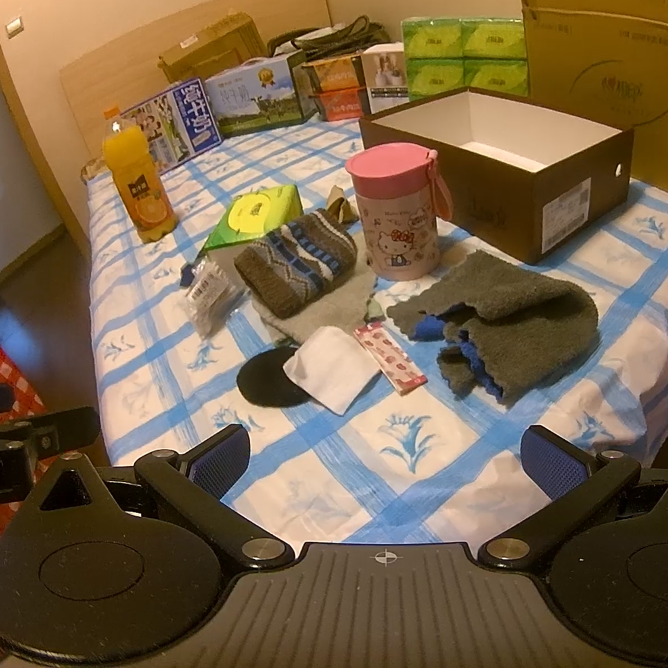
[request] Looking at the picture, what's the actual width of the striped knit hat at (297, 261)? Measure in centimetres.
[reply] Around 9.3 centimetres
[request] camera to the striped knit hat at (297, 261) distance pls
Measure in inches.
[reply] Around 18.0 inches
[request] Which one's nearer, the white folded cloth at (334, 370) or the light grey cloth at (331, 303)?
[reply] The white folded cloth
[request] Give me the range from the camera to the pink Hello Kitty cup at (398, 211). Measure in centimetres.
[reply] Around 42.7 centimetres
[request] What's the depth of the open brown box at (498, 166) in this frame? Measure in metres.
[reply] Around 0.415 metres
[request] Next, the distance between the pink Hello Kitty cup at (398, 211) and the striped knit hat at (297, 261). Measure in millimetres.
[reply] Around 124 millimetres
